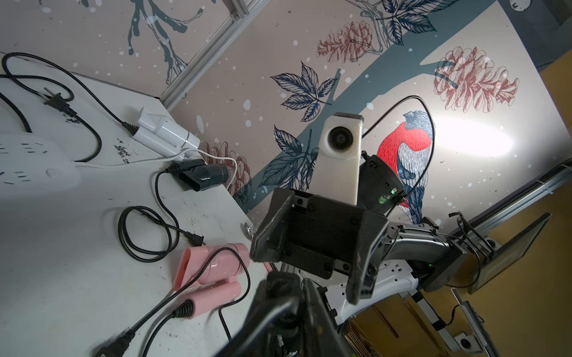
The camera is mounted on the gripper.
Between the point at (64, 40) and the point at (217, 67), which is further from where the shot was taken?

point at (217, 67)

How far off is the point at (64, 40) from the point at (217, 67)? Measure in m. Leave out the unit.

0.394

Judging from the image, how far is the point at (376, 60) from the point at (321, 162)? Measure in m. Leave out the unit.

0.579

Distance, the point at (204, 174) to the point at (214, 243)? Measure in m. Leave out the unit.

0.172

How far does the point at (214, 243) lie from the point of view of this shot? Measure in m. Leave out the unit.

0.499

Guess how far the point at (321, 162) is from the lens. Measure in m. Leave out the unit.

0.197

